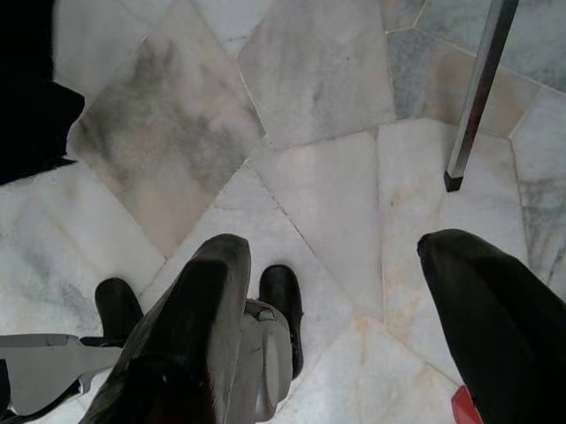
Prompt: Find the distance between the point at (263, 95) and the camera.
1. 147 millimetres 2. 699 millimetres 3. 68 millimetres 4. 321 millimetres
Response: 2

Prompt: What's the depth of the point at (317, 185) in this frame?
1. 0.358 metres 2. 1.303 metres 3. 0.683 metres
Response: 3

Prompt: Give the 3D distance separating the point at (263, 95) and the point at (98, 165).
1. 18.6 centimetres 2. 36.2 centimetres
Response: 2

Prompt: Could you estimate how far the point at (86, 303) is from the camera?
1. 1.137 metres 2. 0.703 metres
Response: 2

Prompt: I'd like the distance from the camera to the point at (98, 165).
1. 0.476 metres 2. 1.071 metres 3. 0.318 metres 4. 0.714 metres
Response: 4

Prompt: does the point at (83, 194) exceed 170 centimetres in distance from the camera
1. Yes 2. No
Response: 2

